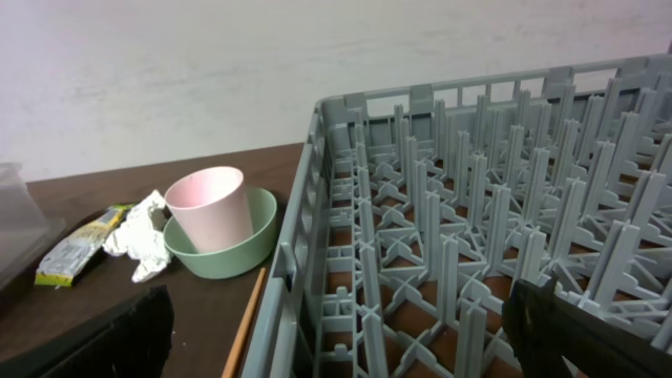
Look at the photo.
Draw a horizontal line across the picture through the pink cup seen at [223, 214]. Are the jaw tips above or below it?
below
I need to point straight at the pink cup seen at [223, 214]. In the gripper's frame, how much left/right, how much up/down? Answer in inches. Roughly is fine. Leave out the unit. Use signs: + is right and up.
-4, -3
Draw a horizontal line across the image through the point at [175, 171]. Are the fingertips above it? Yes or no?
no
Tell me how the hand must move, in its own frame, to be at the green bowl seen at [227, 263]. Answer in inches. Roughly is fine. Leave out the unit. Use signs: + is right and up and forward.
-4, -5, 7
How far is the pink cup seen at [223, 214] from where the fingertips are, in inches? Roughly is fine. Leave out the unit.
9
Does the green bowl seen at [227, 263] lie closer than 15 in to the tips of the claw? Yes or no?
yes
